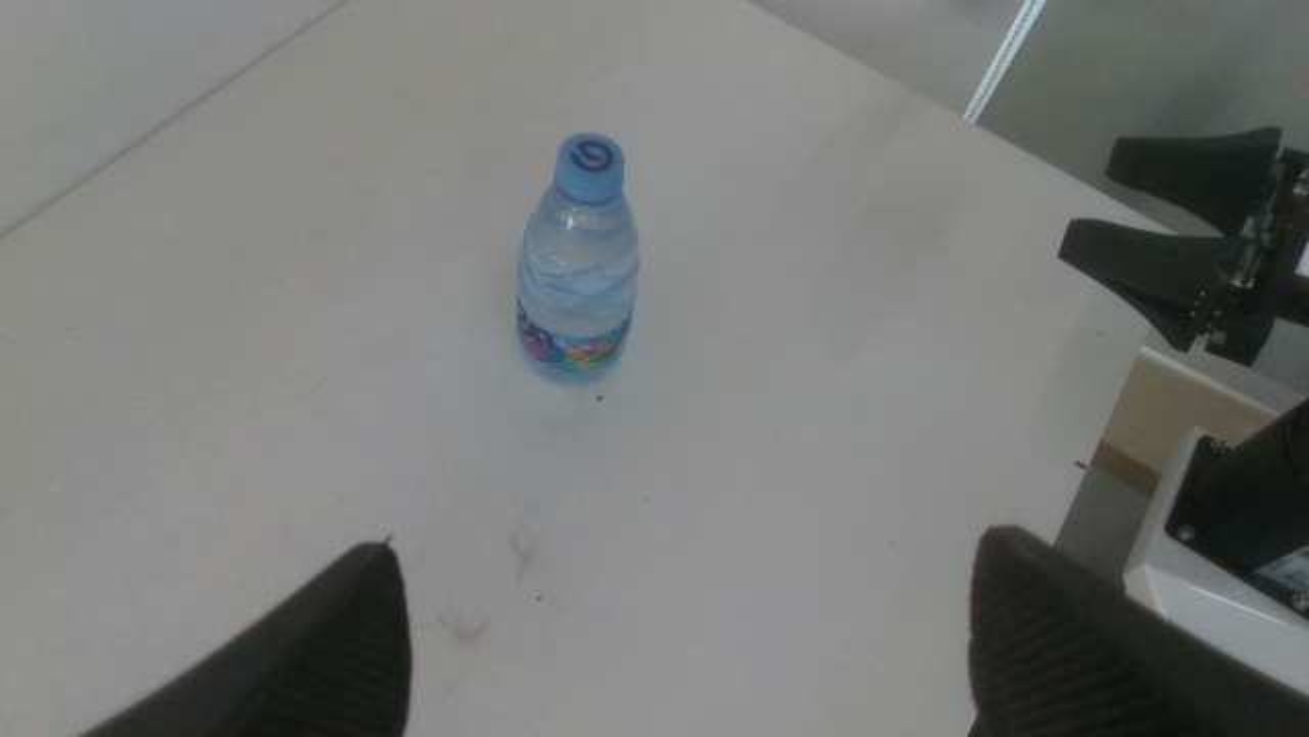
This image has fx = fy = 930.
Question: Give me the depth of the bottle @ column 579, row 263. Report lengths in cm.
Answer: 46.2

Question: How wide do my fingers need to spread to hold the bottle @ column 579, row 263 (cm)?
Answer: 6.0

